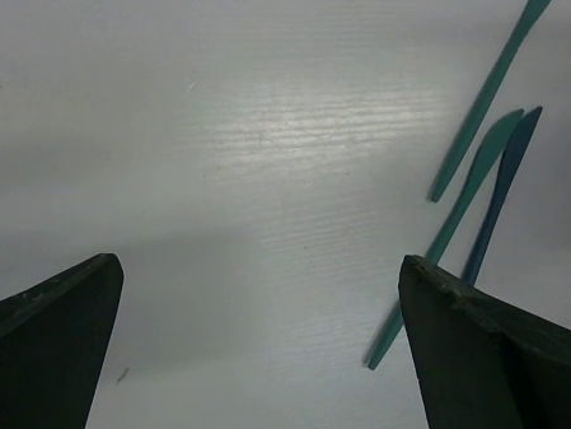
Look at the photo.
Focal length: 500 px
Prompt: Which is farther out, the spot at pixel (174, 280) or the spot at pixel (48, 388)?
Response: spot at pixel (174, 280)

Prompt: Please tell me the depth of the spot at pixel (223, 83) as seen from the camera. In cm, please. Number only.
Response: 26.8

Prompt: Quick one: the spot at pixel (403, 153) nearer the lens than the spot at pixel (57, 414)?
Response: No

